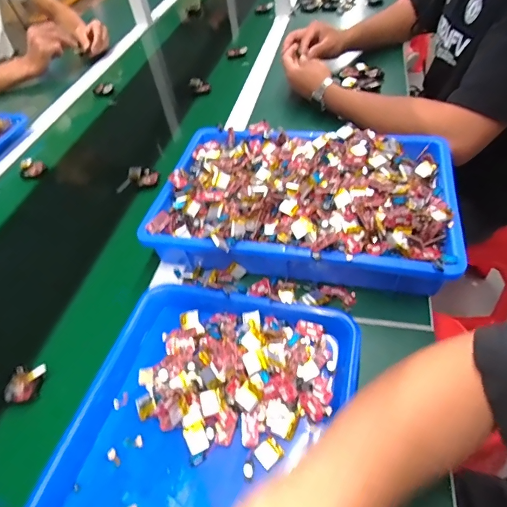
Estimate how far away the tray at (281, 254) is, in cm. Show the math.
Endpoints: (138, 226), (467, 262)
Actual span ≈ 44.1 cm
Apparent span = √((467 - 138)² + (262 - 226)²) = 331 px
Focal length ≈ 390 px
Depth = focal length × actual span / apparent span = 390 × 44.1 / 331 = 52.0 cm
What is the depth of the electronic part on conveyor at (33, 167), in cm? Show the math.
Endpoints: (20, 168), (47, 168)
Actual span ≈ 5.0 cm
Apparent span = 47 - 20 = 27 px
Depth = focal length × actual span / apparent span = 390 × 5.0 / 27 = 72.2 cm
